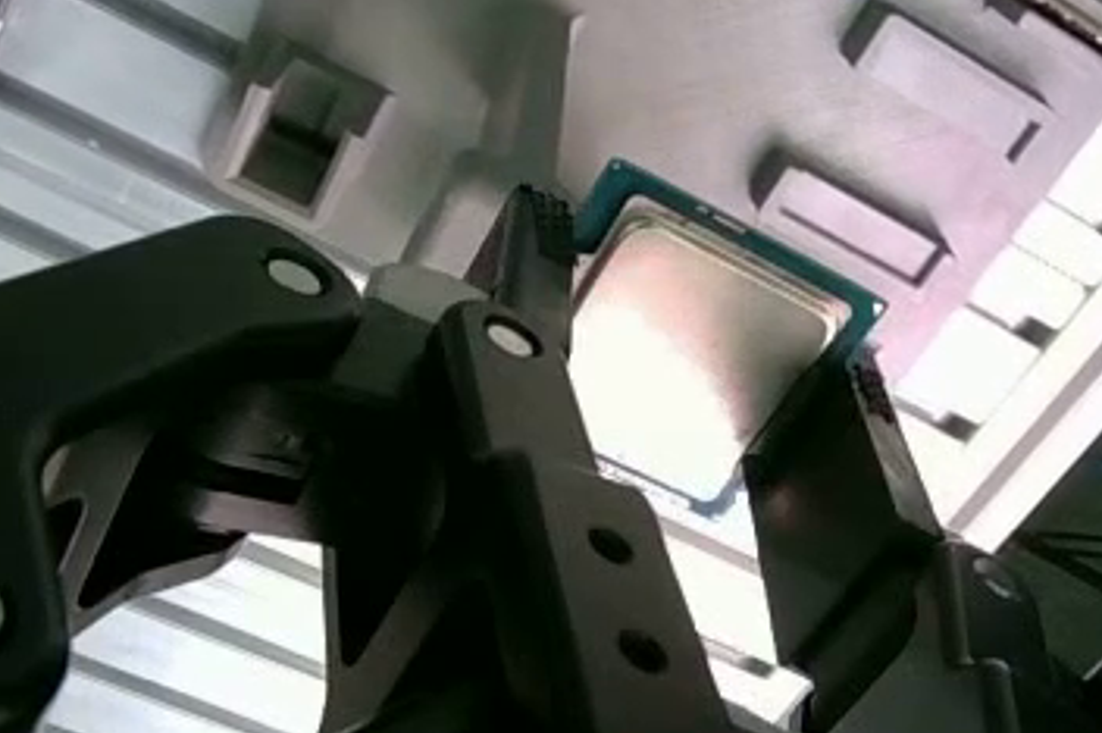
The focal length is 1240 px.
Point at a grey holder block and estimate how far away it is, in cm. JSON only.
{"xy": [896, 51], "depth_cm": 32.5}
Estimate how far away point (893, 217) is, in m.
0.357
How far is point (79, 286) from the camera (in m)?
0.094
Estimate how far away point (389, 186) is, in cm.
35.7
